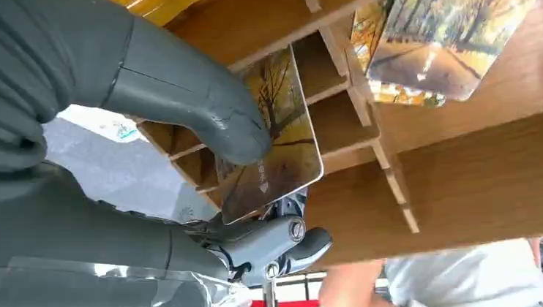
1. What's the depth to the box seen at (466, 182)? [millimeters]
179 millimeters
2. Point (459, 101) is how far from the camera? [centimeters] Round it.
18 centimeters
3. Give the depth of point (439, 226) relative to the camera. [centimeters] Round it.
18 centimeters
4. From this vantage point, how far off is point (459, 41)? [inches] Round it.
6 inches
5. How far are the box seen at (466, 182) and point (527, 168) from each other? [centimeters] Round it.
3 centimeters
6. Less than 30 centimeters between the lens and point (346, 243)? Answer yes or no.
yes
